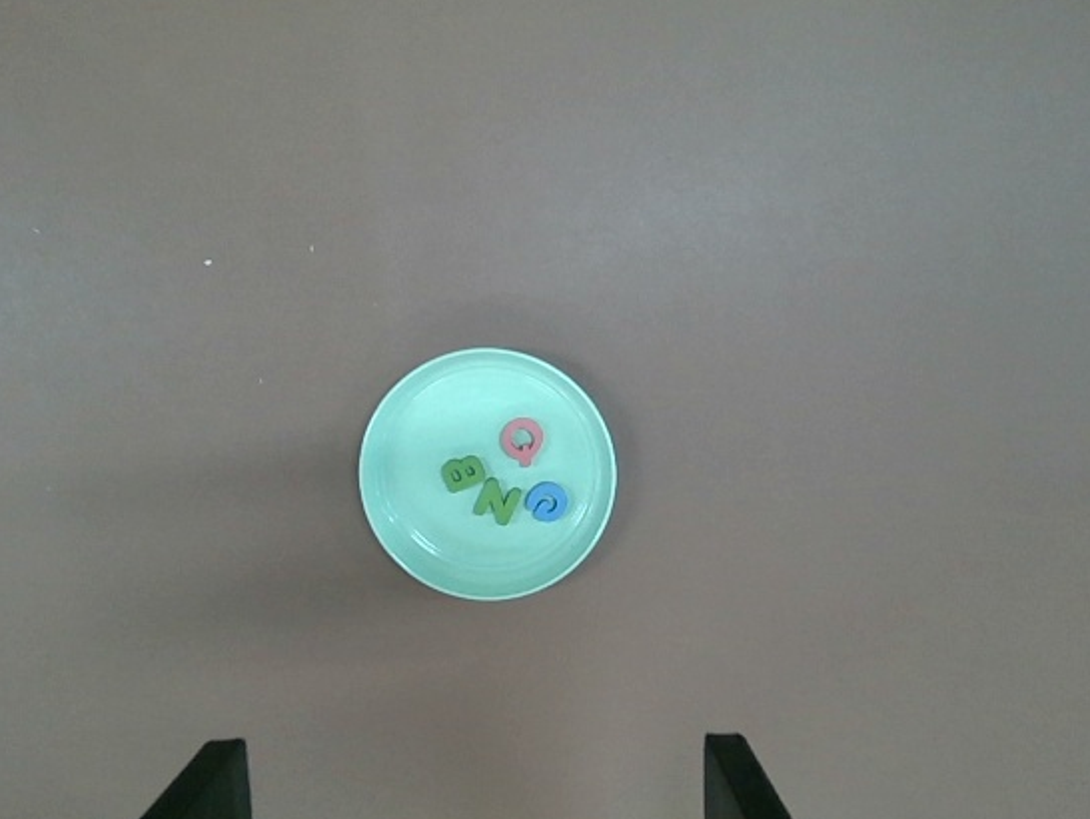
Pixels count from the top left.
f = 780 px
I'm curious how wide the green plate @ (486, 510) is.
Around 19.7cm across.
